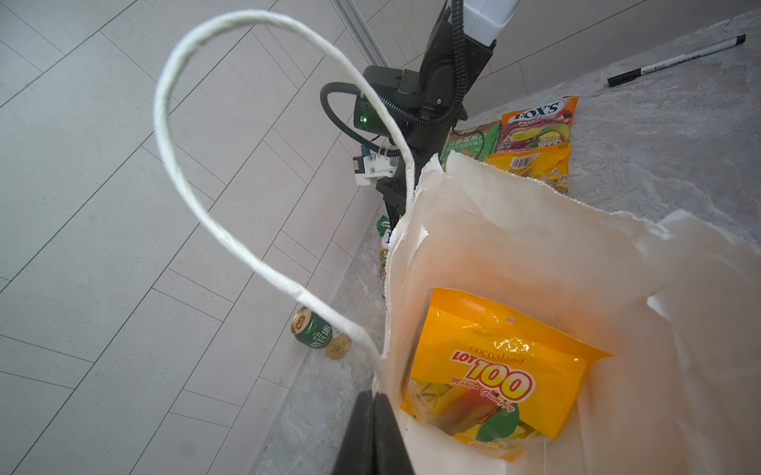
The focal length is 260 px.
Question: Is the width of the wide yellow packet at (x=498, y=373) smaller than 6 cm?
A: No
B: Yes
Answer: A: No

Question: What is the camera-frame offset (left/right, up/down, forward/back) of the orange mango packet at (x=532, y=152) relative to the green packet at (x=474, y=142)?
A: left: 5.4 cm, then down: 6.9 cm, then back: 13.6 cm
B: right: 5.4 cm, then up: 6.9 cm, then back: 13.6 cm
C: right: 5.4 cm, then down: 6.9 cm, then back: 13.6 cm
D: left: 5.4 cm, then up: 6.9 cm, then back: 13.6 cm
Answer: C: right: 5.4 cm, then down: 6.9 cm, then back: 13.6 cm

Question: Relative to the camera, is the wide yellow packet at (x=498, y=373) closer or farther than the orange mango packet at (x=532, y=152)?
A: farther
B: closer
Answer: B: closer

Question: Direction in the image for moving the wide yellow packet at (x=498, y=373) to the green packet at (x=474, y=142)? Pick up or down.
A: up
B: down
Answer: A: up

